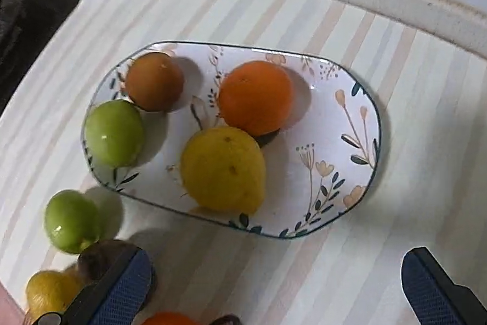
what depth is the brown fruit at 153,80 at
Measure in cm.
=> 26 cm or so.
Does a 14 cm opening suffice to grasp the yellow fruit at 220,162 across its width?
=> yes
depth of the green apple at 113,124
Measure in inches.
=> Roughly 10 in.
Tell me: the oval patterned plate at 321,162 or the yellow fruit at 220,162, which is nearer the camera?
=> The yellow fruit is in front.
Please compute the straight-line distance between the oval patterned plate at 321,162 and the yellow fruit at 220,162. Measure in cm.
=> Best guess: 9 cm.
